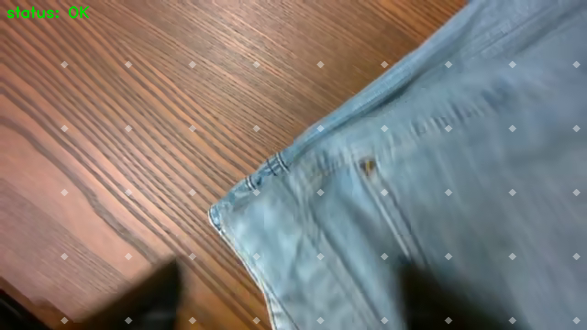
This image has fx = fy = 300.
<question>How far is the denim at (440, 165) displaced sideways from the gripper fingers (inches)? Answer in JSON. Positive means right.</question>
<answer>{"right_in": 4}</answer>
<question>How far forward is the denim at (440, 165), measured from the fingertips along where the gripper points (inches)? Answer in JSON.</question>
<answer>{"result_in": 4}</answer>
